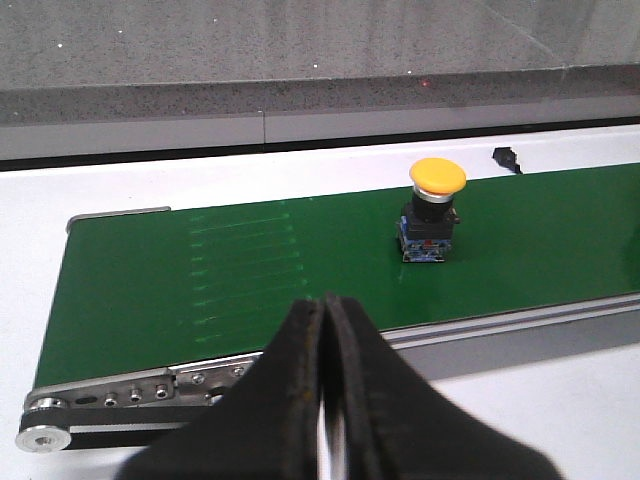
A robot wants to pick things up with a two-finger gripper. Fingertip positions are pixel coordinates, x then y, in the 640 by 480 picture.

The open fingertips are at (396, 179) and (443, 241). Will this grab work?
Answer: Yes

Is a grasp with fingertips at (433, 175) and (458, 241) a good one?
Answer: Yes

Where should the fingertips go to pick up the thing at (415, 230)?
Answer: [[390, 205], [470, 206]]

